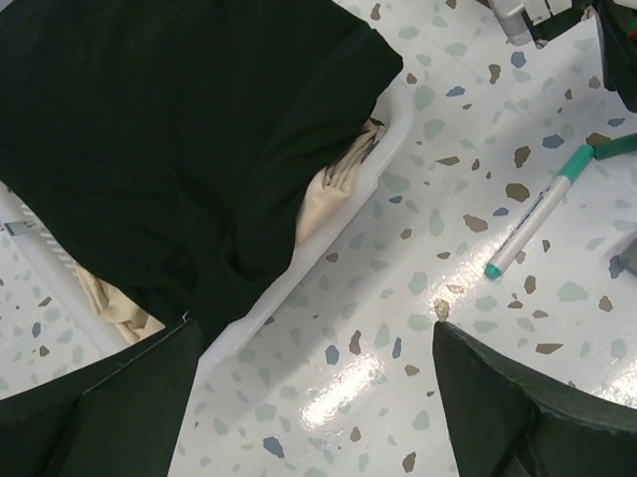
Estimate depth: the white basket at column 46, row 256. [metres]

~0.314 metres

Is the black cloth at column 163, row 129 positioned less than 0.11 metres from the arm's fingertips? Write 1 for yes and 0 for no.

0

which way to nudge the arm for the white basket, left or right

left

